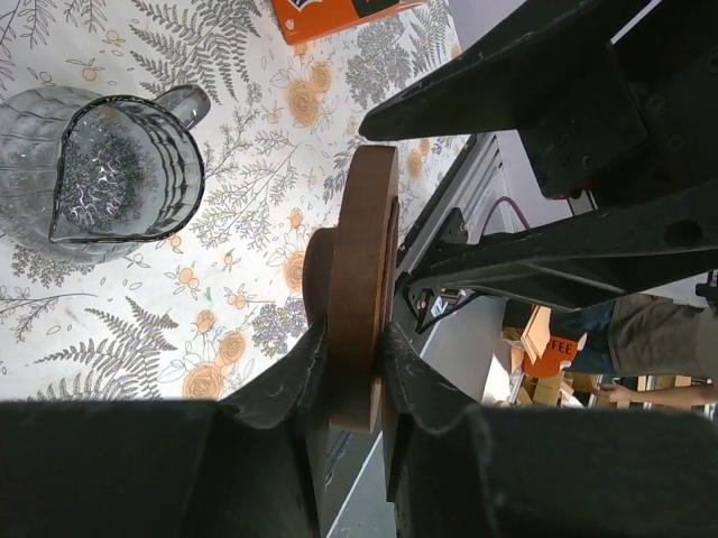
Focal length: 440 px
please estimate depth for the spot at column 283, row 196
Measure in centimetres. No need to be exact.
43

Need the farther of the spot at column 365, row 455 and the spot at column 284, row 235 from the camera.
spot at column 365, row 455

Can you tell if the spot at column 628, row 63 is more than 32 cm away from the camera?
No

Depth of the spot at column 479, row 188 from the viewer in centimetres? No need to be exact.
80

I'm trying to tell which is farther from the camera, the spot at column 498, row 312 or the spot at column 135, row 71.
spot at column 498, row 312

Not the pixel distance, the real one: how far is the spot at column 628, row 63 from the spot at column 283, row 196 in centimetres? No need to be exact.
33

